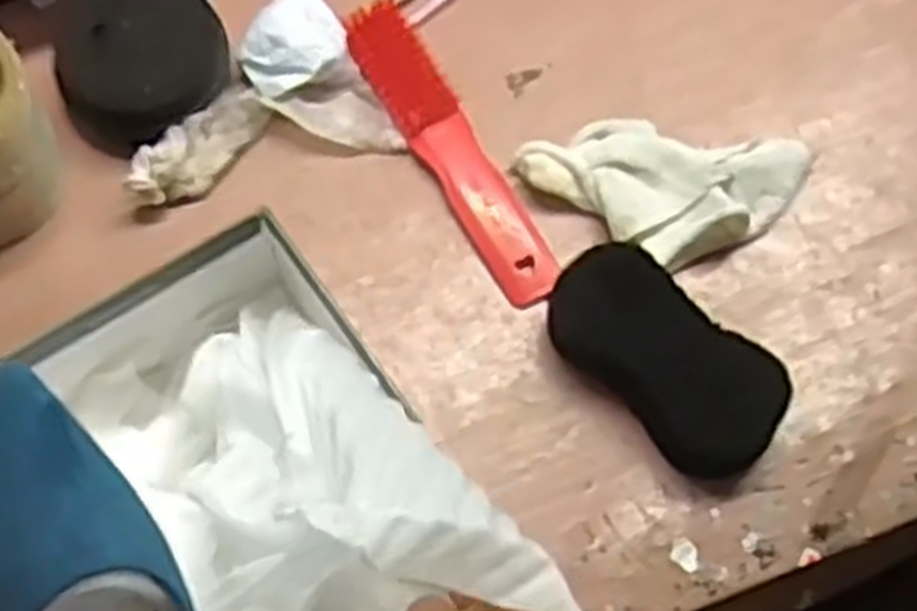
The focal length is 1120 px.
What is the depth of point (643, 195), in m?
0.58
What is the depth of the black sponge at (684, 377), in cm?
55.7
